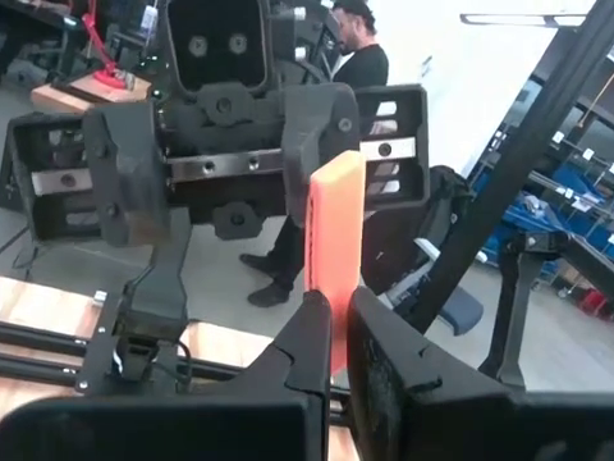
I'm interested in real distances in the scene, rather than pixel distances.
The distance from the spot at (x=395, y=425) to the spot at (x=279, y=373) is 2.0 centimetres.
Seen from the camera, the spot at (x=279, y=373) lies at a depth of 6.4 centimetres.
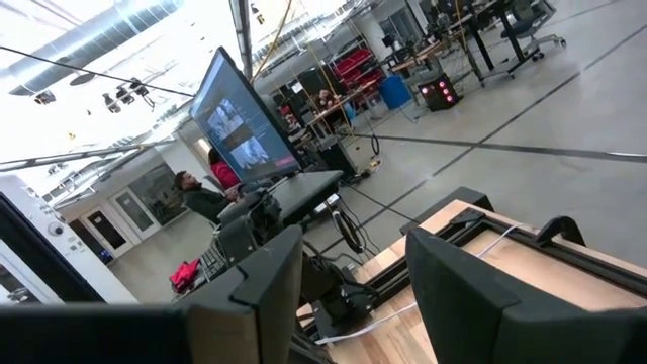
The distance from the spot at (x=19, y=196) to the spot at (x=618, y=74) is 584.3 centimetres.
Seen from the camera, the spot at (x=363, y=278) lies at a depth of 81.0 centimetres.
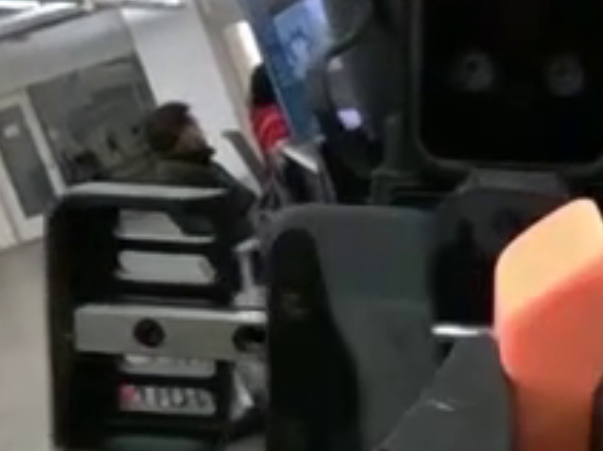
The distance from the spot at (x=472, y=292) to the spot at (x=50, y=101) is 543.0 centimetres.
Seen from the camera, the spot at (x=84, y=47) lies at a depth of 532.6 centimetres.
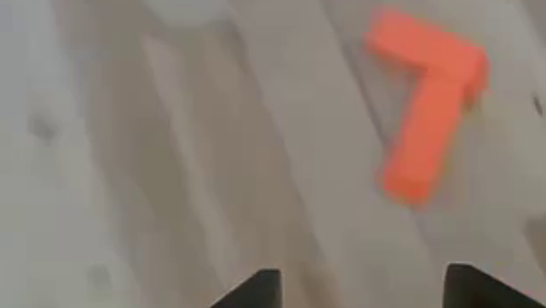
The distance from the spot at (x=25, y=197) to the spot at (x=480, y=63) is 22.1 centimetres.
Seen from the camera, the spot at (x=2, y=86) lies at a depth of 29.1 centimetres.
